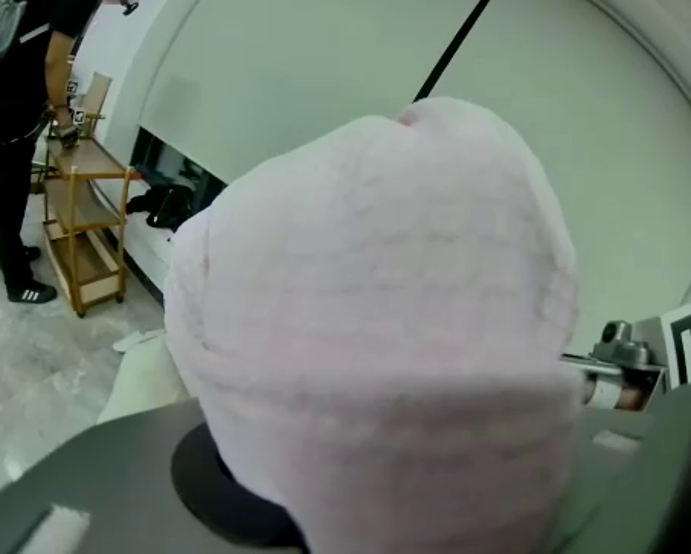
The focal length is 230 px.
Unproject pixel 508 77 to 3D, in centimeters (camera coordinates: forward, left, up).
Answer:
(57.4, -60.9, 76.2)

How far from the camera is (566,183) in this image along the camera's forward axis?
2.013 feet

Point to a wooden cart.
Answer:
(84, 228)

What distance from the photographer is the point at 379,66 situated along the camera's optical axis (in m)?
0.71

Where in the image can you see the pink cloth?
[380, 383]

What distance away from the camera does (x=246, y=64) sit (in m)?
0.85

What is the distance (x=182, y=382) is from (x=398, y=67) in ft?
4.48

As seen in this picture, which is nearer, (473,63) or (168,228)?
(473,63)

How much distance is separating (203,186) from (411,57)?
1198mm

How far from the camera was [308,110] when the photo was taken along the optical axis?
2.724ft

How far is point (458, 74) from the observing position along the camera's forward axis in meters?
0.63

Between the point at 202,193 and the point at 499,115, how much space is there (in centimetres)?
147.1

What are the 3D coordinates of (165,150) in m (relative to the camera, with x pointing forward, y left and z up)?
(1.438, 1.441, 0.977)

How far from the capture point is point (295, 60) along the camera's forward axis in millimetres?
787

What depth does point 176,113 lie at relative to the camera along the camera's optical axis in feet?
3.39

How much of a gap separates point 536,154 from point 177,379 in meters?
1.47

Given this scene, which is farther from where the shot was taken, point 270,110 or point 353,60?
point 270,110

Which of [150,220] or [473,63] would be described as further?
[150,220]

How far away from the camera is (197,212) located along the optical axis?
3.887 ft

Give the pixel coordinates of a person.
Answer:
[29,109]
